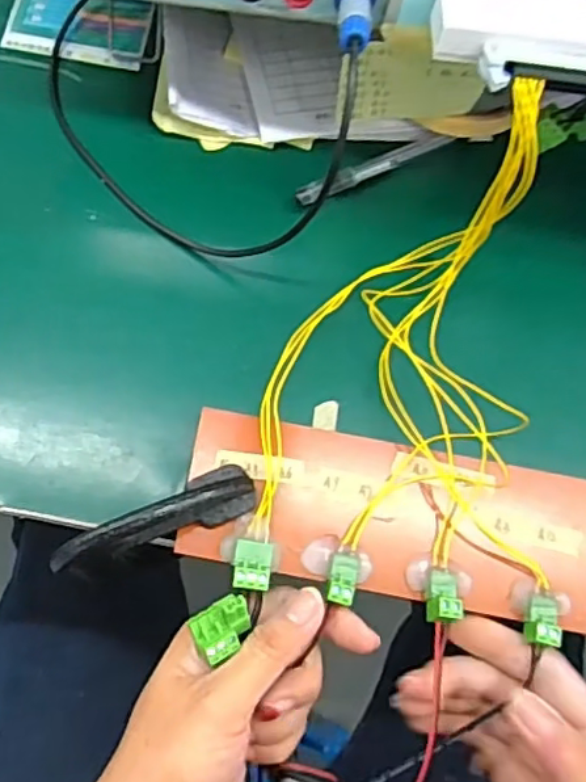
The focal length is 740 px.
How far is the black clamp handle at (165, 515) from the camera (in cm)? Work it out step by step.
Opposite edges: (49, 565), (253, 482)
Actual span ~ 10.0 cm
Apparent span = sqrt((253 - 49)**2 + (565 - 482)**2) = 220 px
Depth = focal length * actual span / apparent span = 740 * 10.0 / 220 = 33.6 cm
